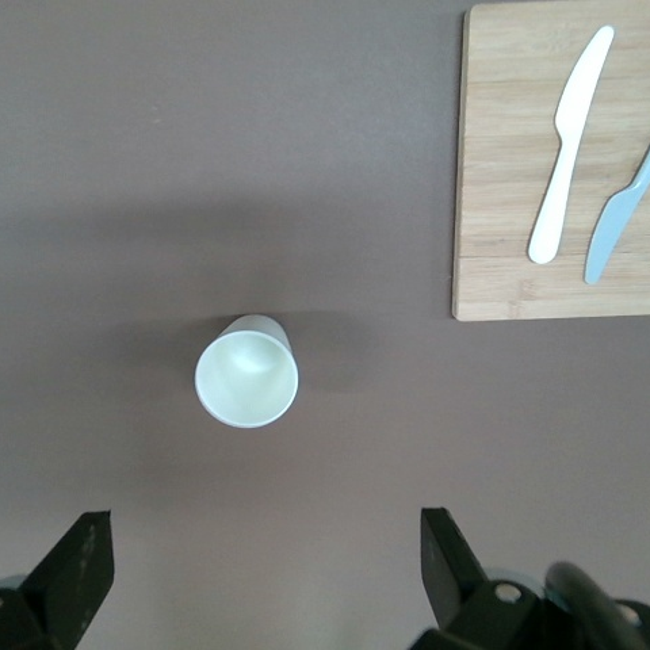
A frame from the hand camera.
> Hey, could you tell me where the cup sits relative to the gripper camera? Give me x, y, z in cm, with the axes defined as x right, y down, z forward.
(-4.4, 3.5, 44.5)
